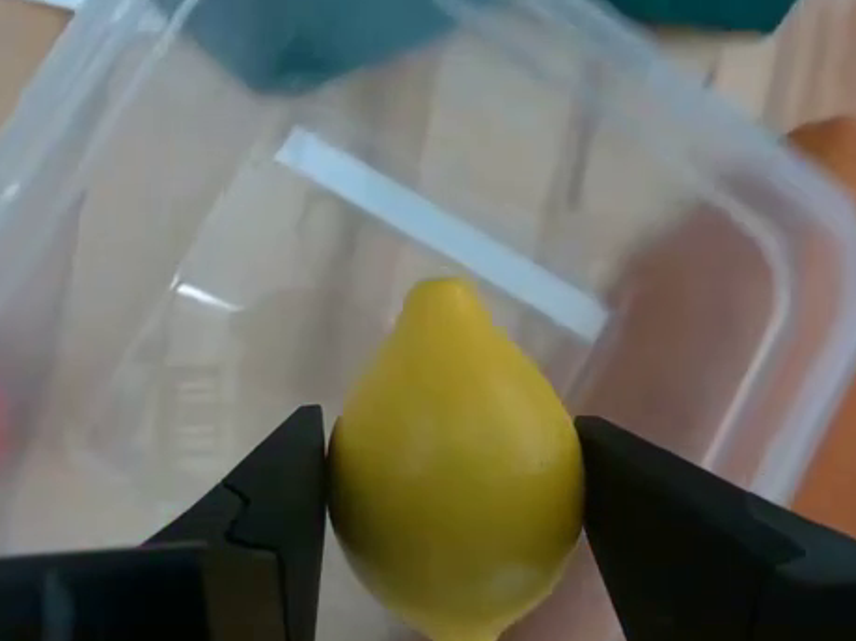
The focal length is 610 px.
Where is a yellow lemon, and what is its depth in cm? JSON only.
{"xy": [455, 472], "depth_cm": 8.6}
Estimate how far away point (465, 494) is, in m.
0.086
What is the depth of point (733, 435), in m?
0.139
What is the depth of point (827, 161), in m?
0.184
